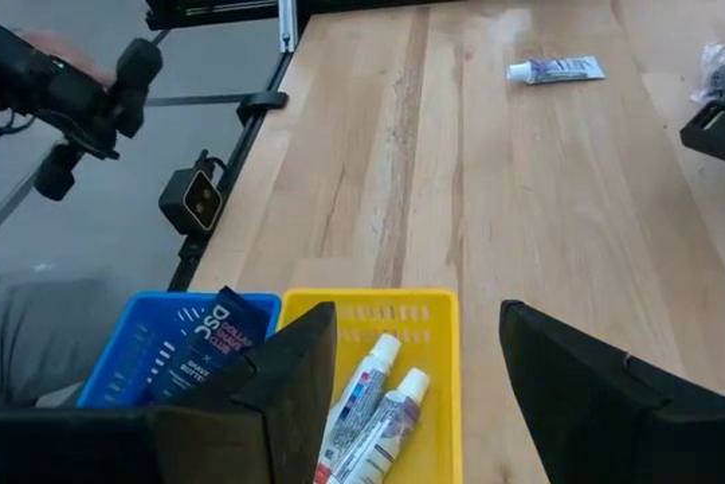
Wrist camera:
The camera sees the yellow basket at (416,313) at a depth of 28.2 centimeters.
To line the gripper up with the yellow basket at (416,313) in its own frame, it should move 1.6 centimeters to the right and 8.5 centimeters down.
